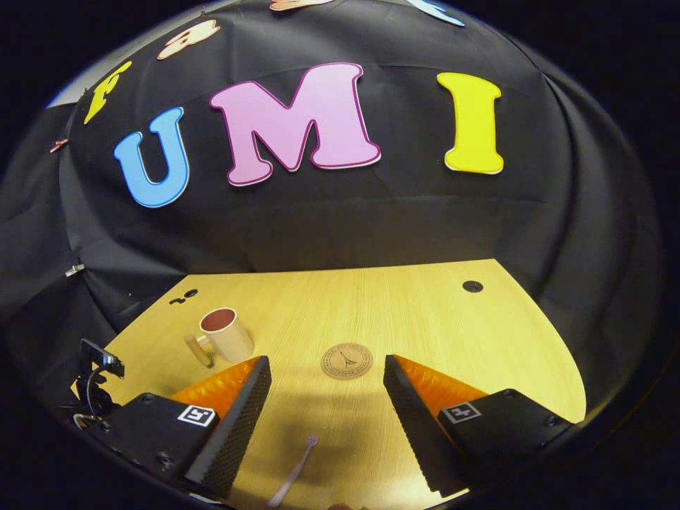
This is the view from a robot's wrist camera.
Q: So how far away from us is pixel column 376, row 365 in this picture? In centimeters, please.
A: Around 33.6 cm.
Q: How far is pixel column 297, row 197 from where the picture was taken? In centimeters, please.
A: Around 53.3 cm.
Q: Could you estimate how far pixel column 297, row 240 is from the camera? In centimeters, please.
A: Around 61.8 cm.
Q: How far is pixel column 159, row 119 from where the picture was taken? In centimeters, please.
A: Around 36.1 cm.
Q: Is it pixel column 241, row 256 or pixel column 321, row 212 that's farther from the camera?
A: Pixel column 241, row 256.
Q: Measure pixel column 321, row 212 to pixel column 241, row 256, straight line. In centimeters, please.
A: Around 30.9 cm.
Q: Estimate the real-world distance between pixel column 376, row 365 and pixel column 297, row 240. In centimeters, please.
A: Around 41.9 cm.
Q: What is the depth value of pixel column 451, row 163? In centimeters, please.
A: Around 44.8 cm.
